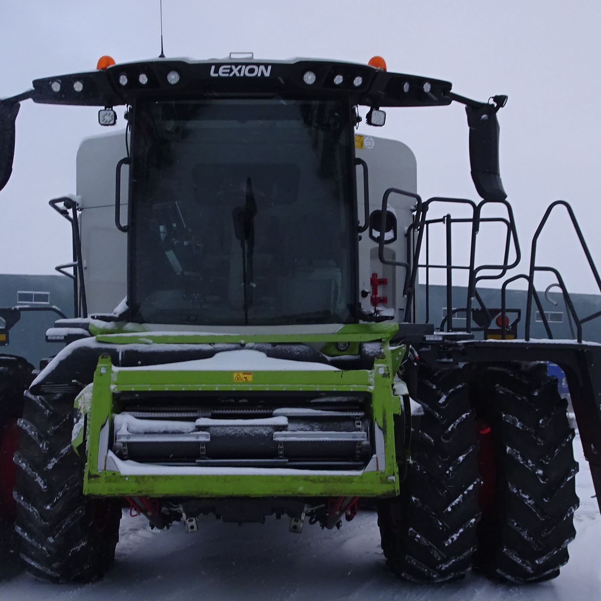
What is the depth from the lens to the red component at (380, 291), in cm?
690.0
